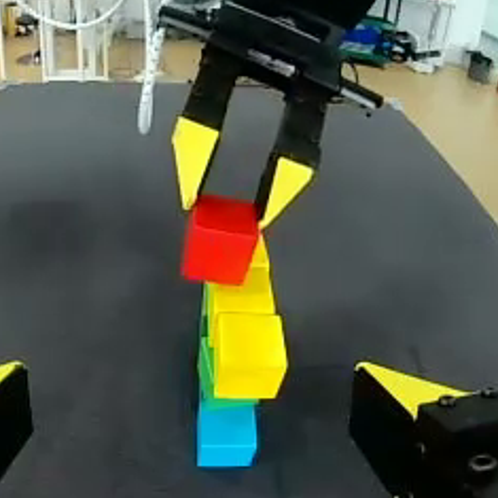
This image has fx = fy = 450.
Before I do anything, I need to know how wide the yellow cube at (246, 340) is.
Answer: 31 millimeters
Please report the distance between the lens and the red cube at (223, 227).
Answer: 201 millimeters
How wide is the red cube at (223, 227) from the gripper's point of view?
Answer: 31 millimeters
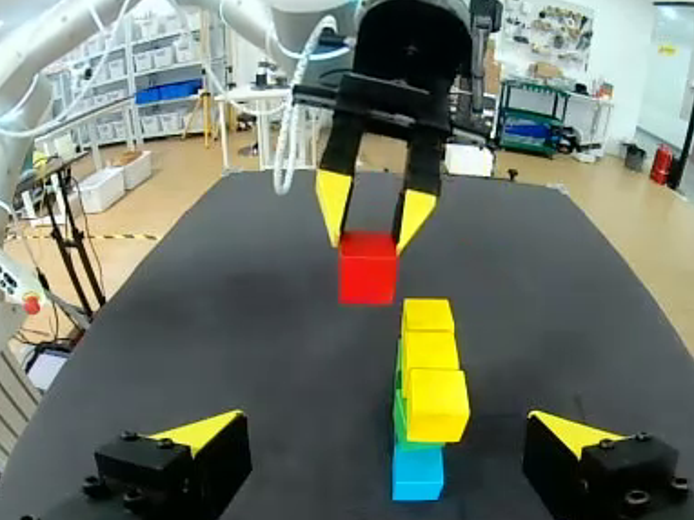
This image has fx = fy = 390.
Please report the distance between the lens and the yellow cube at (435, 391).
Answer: 197 millimeters
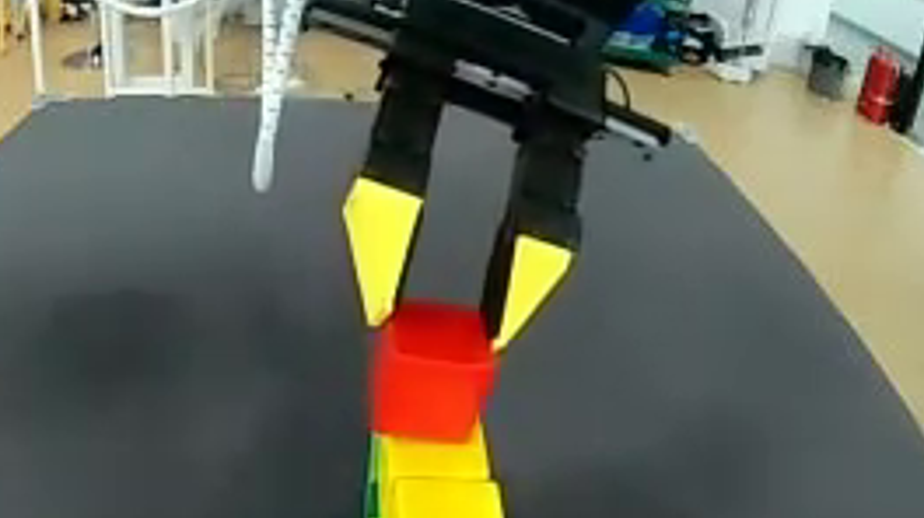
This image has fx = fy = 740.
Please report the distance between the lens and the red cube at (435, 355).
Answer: 209 millimeters
